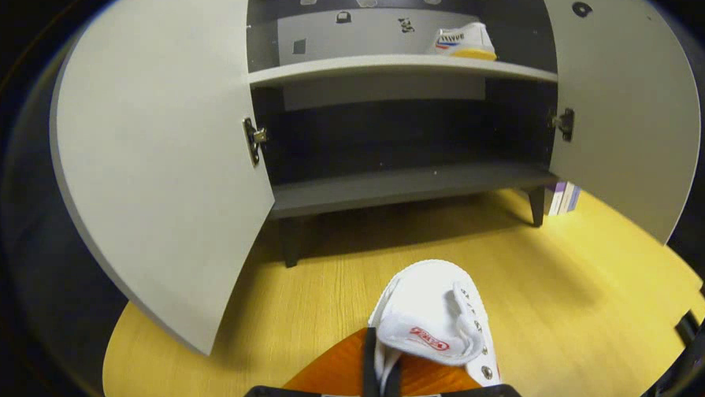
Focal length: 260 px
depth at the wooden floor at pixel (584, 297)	21.0 cm
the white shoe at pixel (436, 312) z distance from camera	13.6 cm
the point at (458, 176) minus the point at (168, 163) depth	20.2 cm
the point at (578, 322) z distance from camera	17.7 cm
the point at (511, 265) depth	30.1 cm
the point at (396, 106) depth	51.5 cm
